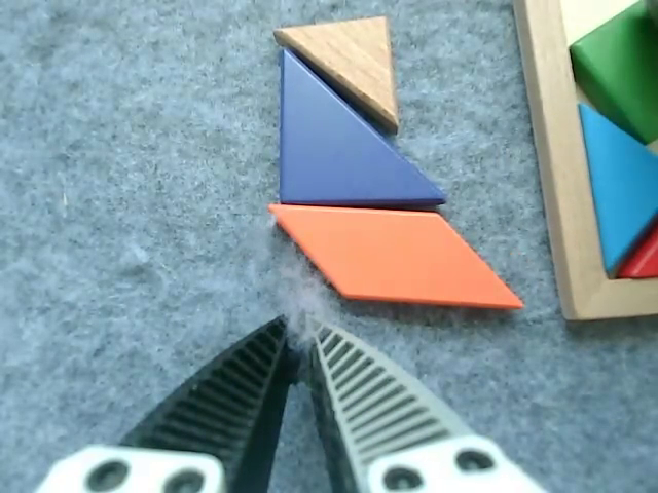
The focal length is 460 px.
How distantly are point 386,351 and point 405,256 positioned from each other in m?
0.03

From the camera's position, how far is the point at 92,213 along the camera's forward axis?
0.463 ft

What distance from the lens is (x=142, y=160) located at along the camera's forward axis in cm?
14.2

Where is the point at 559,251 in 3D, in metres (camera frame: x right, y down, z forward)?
(0.063, 0.001, 0.127)

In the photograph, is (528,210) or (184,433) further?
(528,210)

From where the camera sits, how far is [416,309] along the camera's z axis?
13.3cm

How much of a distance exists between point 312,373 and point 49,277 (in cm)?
8.5

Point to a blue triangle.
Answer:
(335,155)

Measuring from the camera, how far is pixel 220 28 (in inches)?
5.75

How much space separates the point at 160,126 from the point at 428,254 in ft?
0.29

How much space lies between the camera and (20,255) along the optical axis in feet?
0.46

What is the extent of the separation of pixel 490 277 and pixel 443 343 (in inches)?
0.91

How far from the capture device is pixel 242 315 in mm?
135

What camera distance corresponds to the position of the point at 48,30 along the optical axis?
5.88 inches

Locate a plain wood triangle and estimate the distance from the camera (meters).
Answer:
(351, 58), 0.133 meters

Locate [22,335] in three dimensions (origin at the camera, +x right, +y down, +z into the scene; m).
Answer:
(-0.091, 0.026, 0.138)

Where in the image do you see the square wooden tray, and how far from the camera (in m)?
(550,155), 0.128 m

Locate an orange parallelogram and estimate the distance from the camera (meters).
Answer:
(396,255), 0.125 meters

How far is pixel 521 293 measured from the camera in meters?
0.13
